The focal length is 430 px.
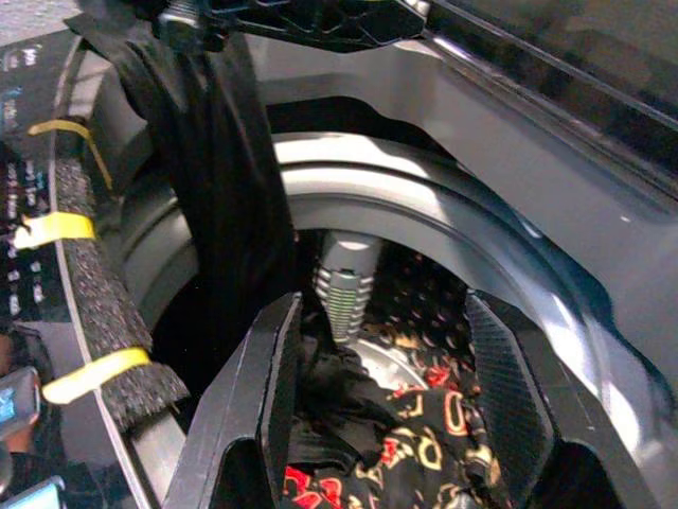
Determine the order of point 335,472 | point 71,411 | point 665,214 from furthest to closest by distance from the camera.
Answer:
1. point 335,472
2. point 665,214
3. point 71,411

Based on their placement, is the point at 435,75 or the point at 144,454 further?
the point at 435,75

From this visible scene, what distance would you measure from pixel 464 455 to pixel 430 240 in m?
0.241

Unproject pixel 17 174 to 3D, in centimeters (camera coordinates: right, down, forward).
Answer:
(-15.5, -3.6, 20.3)

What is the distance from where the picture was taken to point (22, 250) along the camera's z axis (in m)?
0.171

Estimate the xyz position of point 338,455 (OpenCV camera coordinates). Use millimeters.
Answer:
(-2, 251, 517)

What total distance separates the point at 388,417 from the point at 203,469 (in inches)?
20.11

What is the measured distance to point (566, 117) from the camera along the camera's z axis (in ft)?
0.884

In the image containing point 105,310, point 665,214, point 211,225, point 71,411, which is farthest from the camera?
point 211,225

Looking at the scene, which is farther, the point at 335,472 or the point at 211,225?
the point at 335,472

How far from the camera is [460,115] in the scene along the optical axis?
342mm

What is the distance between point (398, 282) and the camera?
0.564 m

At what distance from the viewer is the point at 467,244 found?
17.38 inches

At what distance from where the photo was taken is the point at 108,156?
25.9 centimetres

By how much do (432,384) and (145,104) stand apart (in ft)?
1.579

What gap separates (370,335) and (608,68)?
469 mm

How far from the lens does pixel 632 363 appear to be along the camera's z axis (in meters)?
0.277

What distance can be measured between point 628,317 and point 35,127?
0.351m

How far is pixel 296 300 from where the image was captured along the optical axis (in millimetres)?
106

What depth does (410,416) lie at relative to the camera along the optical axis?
525 mm

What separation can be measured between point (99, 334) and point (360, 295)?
1.454ft

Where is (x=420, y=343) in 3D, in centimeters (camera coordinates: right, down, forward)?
(11.0, 12.9, 58.6)

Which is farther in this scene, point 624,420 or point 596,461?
point 624,420
